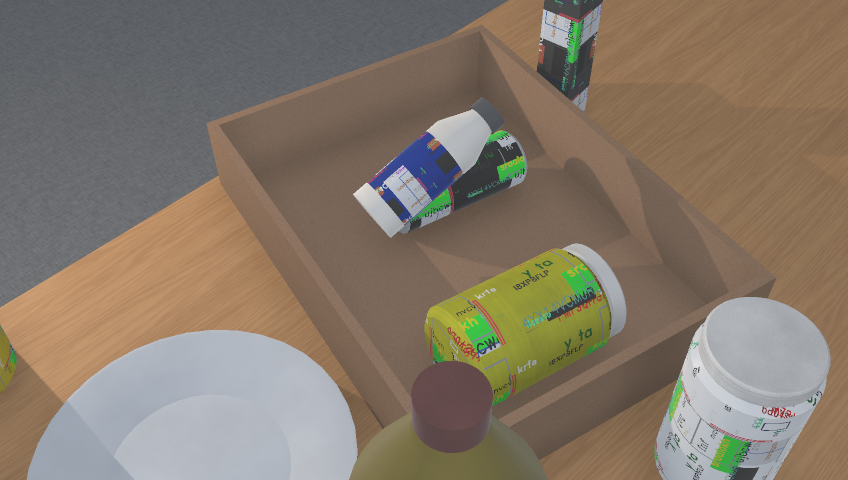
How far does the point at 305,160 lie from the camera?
2.860 ft

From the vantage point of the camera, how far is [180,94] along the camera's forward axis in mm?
1924

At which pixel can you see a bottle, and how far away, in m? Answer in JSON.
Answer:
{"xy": [428, 166], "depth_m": 0.719}

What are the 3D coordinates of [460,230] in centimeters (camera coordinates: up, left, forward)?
(0.9, -3.3, 80.6)

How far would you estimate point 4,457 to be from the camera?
0.654 meters

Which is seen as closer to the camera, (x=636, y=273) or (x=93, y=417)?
(x=93, y=417)

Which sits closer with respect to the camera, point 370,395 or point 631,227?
point 370,395

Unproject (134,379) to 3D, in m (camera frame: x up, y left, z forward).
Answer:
(-0.108, 0.223, 0.683)

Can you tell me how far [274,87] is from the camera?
194.0 cm

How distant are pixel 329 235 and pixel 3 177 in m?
1.207

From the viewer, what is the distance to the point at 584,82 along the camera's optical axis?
878 mm

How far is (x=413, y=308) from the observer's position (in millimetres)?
744

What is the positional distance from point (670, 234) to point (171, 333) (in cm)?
42.7

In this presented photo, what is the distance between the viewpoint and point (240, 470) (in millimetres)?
641

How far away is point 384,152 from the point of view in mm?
880

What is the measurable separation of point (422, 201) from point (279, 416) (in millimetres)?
206

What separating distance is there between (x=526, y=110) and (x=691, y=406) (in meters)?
0.398

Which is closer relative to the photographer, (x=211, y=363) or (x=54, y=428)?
(x=54, y=428)
